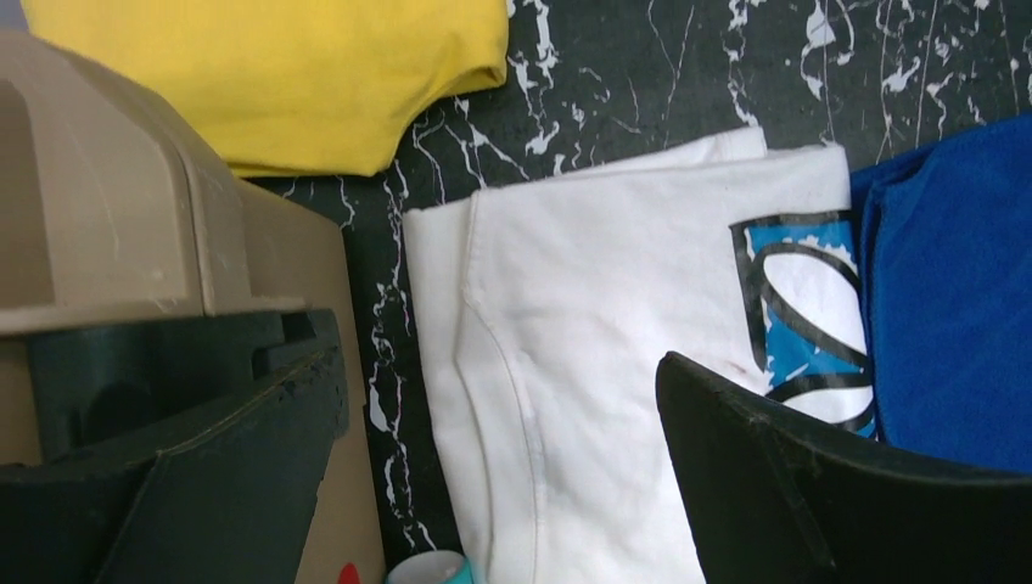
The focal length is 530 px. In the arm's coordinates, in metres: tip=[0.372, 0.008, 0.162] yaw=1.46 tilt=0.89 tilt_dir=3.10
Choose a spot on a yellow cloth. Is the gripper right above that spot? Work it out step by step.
Yellow cloth: at (298, 79)
Spot straight below the gripper: (521, 333)
Gap right in the picture: about -0.118 m
Gap up in the picture: about 0.134 m
Picture right, in the arm's axes = (cos(yaw), sin(yaw)) = (cos(1.46), sin(1.46)) = (0.111, 0.994)
Picture up, in the arm's axes = (-sin(yaw), cos(yaw)) = (-0.994, 0.111)
Move = gap right * picture right + gap up * picture up = -0.118 * (0.111, 0.994) + 0.134 * (-0.994, 0.111) = (-0.146, -0.102) m
New position = tip + move = (0.372, 0.008) + (-0.146, -0.102) = (0.226, -0.094) m
Distance to move = sqrt((-0.146)^2 + (-0.102)^2) = 0.178 m
Lined up (within 0.02 m)? 0.178 >= 0.02, so no
